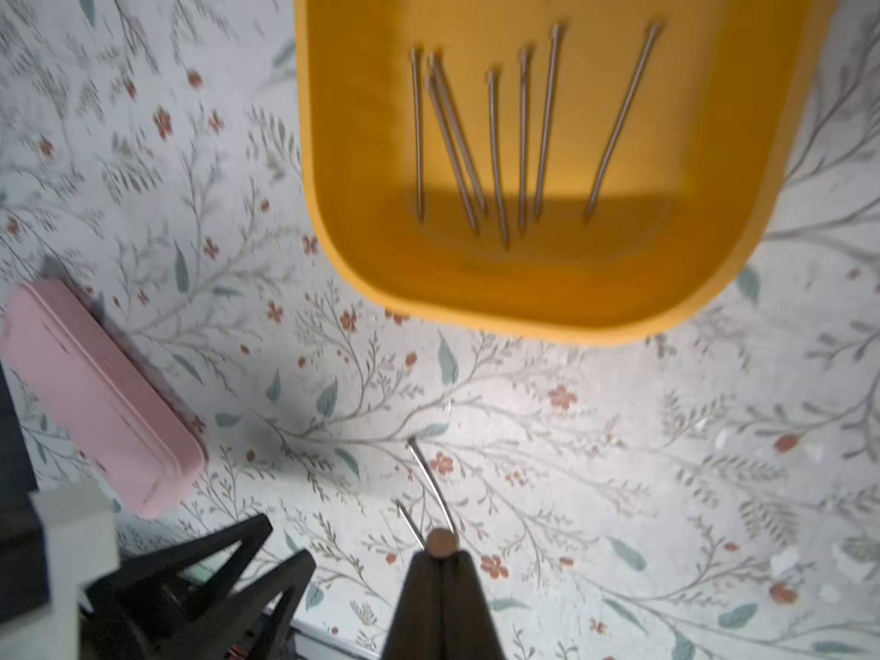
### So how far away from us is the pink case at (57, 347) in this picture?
Roughly 31.9cm.

